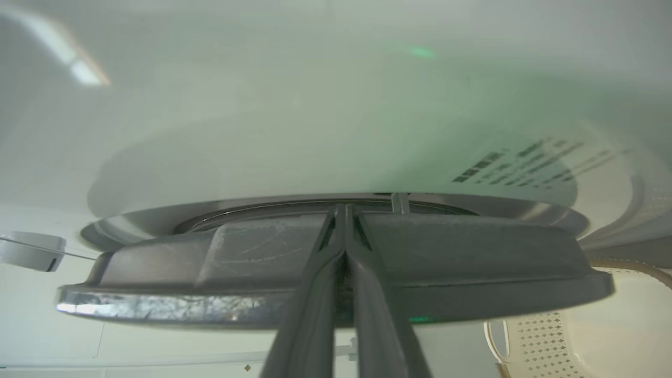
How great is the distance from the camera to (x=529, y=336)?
0.432m

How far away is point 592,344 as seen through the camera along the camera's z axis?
36.4 cm

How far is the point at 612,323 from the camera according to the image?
34.1 cm

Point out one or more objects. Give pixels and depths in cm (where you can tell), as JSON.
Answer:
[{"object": "door", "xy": [472, 272]}, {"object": "basket", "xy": [530, 335], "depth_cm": 43.2}]
